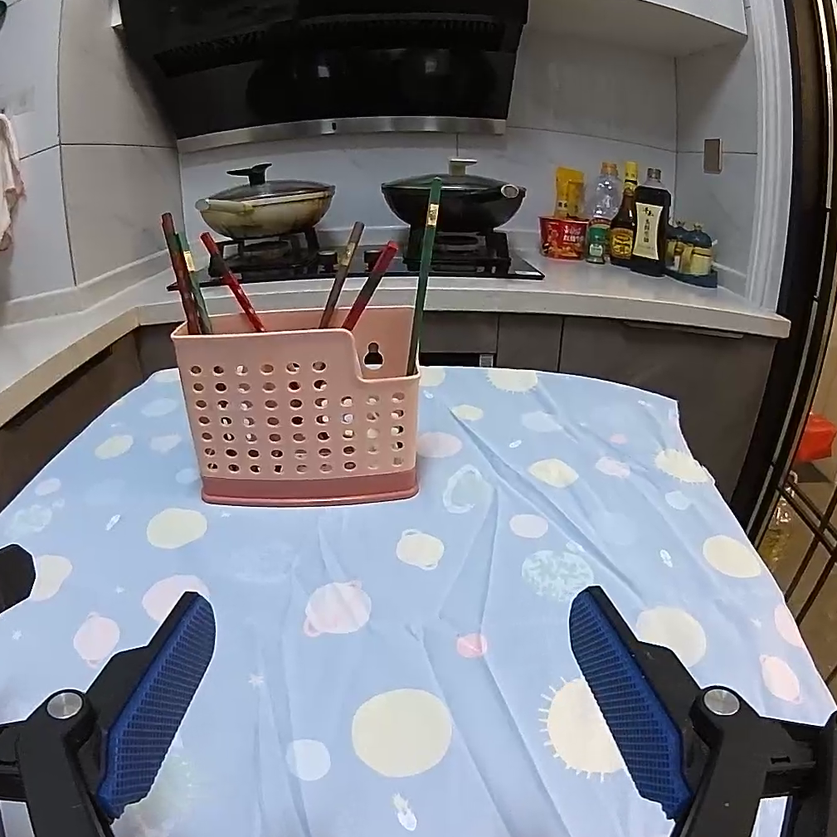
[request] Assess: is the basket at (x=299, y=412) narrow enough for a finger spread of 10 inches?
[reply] Yep.
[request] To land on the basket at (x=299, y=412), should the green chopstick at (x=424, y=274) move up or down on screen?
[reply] Down.
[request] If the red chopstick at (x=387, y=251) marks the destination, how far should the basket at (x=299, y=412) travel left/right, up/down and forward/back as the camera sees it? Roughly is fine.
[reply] Right 3 inches; up 4 inches; back 3 inches.
